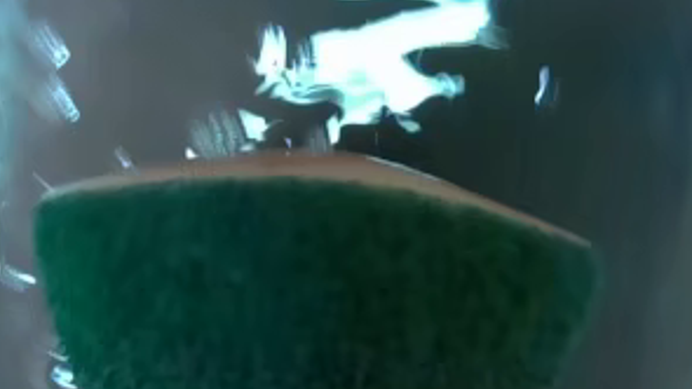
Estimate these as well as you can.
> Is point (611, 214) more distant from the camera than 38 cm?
no
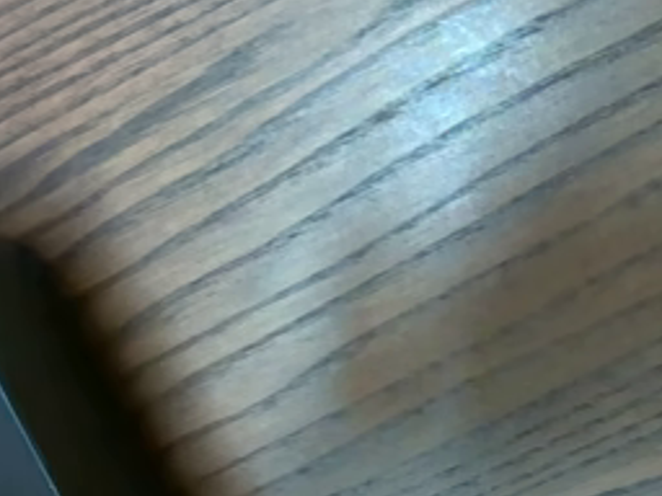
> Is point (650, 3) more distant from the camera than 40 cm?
no
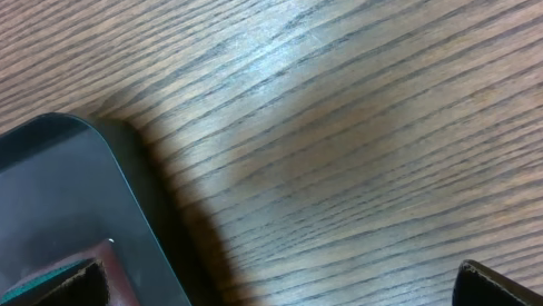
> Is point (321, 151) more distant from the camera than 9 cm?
yes
